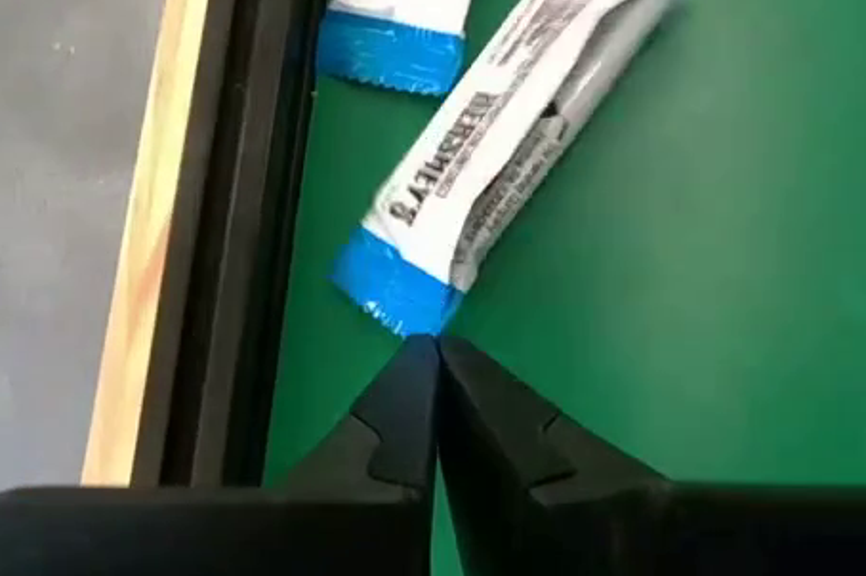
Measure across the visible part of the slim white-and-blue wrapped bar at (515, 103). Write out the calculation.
Physical span ≈ 2.5 cm
Opposite edges: (469, 69), (570, 144)
Apparent span = √((570 - 469)² + (144 - 69)²) = 126 px
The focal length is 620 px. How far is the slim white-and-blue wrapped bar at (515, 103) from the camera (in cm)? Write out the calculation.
Depth = focal length · physical span / apparent span = 620 · 2.5 / 126 = 12.3 cm
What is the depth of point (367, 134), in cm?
13.6
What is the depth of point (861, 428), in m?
0.11
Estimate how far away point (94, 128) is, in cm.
119.4
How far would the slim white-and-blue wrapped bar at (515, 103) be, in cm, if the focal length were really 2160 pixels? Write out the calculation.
Depth = focal length · physical span / apparent span = 2160 · 2.5 / 126 = 42.9 cm
